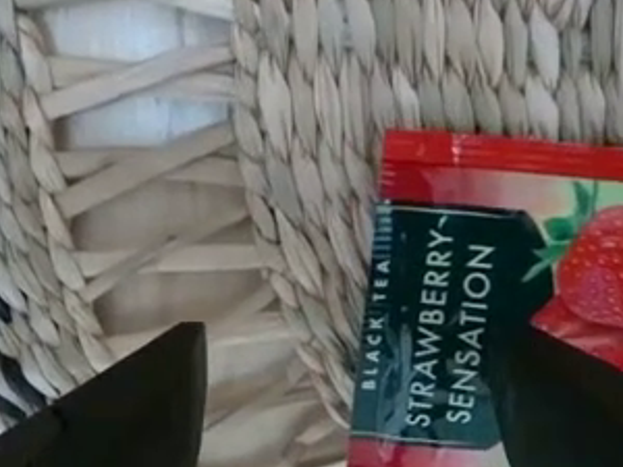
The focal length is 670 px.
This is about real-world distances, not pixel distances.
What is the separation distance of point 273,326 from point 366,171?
0.107 ft

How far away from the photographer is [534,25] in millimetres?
106

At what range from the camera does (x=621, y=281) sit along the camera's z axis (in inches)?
4.33

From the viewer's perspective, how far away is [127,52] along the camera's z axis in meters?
0.111

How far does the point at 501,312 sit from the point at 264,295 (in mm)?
41

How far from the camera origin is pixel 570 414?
0.264ft

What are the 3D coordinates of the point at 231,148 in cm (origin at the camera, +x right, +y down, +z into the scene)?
(-1.4, -1.4, 11.4)

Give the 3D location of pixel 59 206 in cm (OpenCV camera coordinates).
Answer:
(-4.5, -0.5, 11.8)

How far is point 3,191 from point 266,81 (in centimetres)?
5.1

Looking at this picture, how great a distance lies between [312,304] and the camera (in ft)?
0.392

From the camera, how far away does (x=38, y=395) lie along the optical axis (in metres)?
0.127

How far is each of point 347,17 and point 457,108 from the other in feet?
0.075

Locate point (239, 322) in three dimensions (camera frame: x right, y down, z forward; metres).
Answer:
(-0.013, 0.016, 0.121)

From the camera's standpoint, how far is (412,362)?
0.116 meters

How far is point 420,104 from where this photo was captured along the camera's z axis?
110 mm

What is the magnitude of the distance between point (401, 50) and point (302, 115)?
0.019 meters

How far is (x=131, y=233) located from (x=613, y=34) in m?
0.086

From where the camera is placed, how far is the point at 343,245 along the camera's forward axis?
0.383ft
